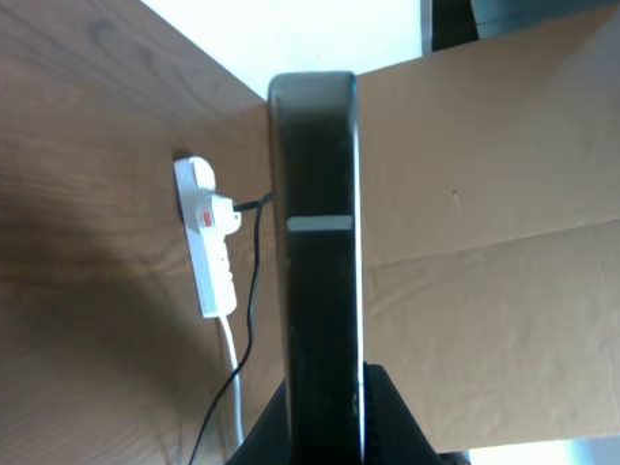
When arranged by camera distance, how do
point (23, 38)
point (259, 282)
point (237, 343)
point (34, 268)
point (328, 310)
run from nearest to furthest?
1. point (328, 310)
2. point (34, 268)
3. point (23, 38)
4. point (237, 343)
5. point (259, 282)

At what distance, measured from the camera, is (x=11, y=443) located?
0.999 ft

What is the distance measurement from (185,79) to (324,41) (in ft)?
0.979

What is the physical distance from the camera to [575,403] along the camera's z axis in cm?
83.5

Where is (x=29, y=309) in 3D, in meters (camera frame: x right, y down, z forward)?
(-0.207, 0.057, 0.338)

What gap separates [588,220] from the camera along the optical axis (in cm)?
83.5

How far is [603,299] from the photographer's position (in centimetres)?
82.6

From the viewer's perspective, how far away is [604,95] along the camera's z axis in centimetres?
82.4

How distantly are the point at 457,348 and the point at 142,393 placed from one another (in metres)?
0.674

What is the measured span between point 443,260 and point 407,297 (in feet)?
0.363

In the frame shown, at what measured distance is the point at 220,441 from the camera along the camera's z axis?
55.2 cm

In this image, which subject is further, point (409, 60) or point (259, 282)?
point (409, 60)

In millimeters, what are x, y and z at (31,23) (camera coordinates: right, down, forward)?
(-240, -180, 395)

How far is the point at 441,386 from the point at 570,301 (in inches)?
12.38

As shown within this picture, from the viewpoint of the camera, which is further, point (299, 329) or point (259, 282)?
point (259, 282)

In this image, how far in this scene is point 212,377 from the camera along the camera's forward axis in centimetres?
56.4

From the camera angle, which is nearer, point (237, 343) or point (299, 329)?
point (299, 329)

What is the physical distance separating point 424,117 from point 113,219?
0.693m

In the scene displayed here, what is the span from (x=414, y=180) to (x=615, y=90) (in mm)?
423

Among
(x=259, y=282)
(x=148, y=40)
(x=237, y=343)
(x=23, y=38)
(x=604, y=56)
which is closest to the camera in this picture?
(x=23, y=38)

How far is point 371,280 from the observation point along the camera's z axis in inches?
37.79

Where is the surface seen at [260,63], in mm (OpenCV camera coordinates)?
(-92, -319, 838)

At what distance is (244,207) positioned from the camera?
0.579m
